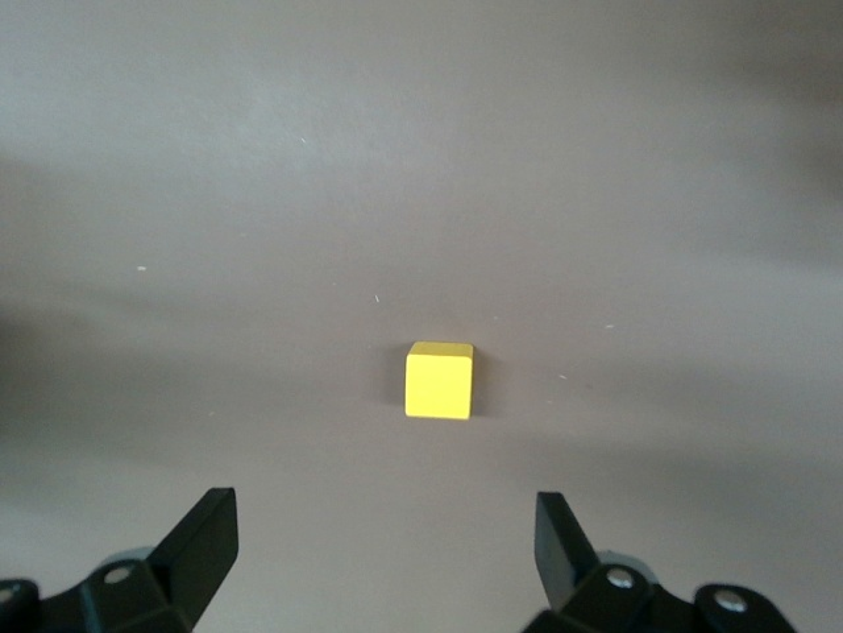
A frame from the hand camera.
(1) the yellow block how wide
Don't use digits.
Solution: five centimetres
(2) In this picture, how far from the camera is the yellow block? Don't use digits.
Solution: thirty-nine centimetres
